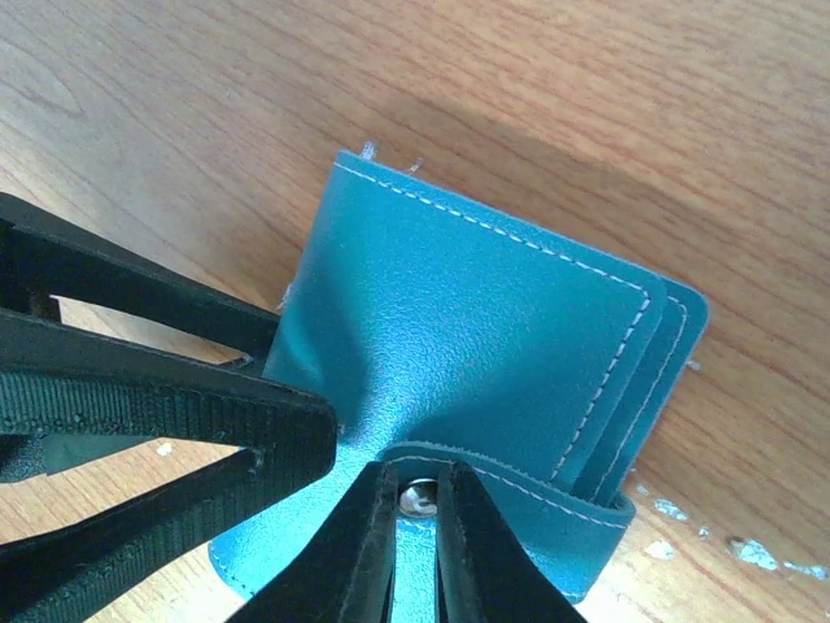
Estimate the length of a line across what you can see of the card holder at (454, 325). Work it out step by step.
Physical size ≈ 8.1 cm
Opposite edges: (267, 361), (628, 501)
Size in pixels = √((628 - 267)² + (501 - 361)²) = 387 px
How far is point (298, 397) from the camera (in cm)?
9.4
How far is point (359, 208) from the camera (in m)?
0.103
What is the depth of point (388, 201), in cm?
10.1
